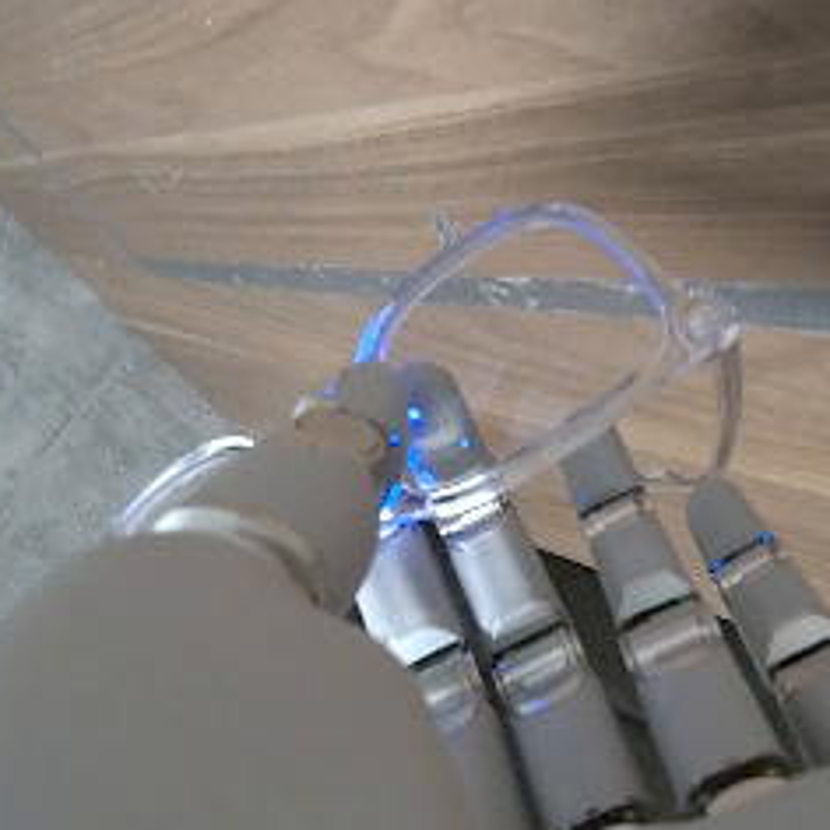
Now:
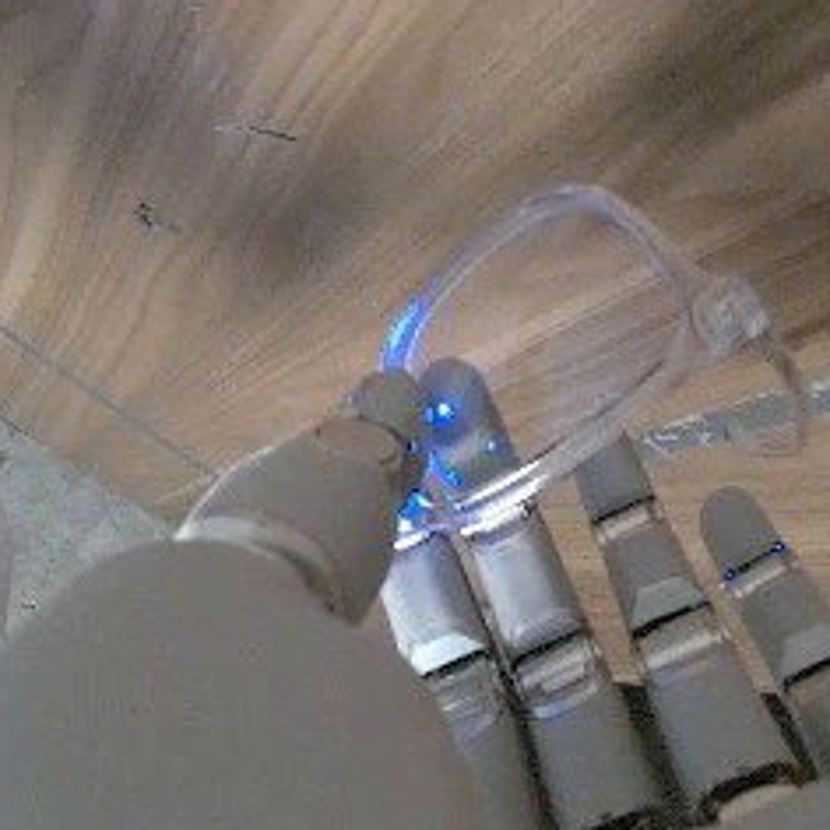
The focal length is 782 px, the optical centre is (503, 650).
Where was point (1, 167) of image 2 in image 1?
out of view
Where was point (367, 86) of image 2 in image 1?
out of view
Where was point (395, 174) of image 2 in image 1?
out of view
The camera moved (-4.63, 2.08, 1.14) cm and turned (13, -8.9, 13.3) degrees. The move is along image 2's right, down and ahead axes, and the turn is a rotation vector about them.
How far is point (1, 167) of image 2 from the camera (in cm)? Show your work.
Same point in image 1: out of view, so can't triangulate
Depth: about 38.4 cm
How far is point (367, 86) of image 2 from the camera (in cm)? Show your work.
Same point in image 1: out of view, so can't triangulate
Depth: about 26.2 cm
